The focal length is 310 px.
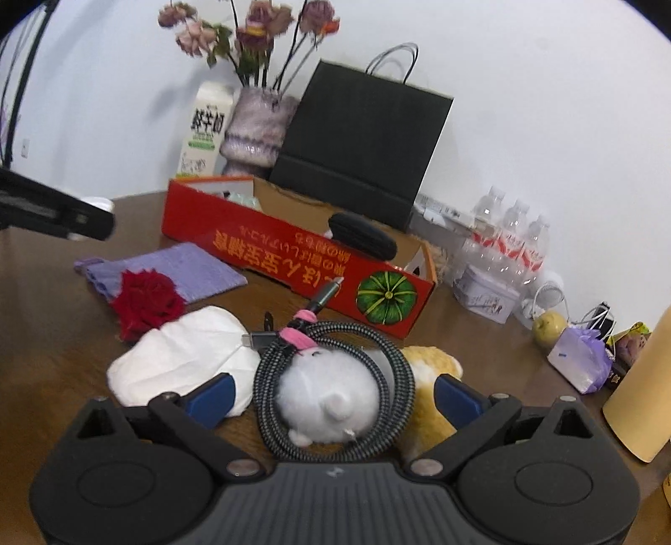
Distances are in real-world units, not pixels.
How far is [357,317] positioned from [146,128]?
2.599ft

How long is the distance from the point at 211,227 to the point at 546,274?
24.75 inches

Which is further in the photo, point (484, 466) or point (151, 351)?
point (151, 351)

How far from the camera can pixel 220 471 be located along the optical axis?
0.175 feet

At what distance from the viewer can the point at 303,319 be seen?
18.7 centimetres

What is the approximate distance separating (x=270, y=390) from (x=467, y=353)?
27.5 centimetres

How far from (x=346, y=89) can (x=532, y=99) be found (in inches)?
15.98

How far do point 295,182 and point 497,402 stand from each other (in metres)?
0.517

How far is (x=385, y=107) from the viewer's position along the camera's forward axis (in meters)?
0.448

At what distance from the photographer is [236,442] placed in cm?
15.1

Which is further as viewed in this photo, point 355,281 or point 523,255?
point 523,255

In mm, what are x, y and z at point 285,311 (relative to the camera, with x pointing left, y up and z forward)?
(48, -9, 296)

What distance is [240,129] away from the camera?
1.596 ft

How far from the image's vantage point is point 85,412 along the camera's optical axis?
0.062 m

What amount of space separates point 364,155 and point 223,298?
356mm

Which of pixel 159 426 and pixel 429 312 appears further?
pixel 429 312

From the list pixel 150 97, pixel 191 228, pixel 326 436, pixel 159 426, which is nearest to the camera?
pixel 159 426

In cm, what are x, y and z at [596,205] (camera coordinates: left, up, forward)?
(-59.8, 22.2, 50.4)

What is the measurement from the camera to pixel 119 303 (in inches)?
6.71

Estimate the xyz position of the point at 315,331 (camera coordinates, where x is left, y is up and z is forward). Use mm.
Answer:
(13, -18, 186)

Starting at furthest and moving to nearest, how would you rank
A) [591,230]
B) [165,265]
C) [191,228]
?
[591,230]
[191,228]
[165,265]

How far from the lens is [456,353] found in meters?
0.346

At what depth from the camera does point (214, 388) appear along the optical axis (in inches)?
4.26
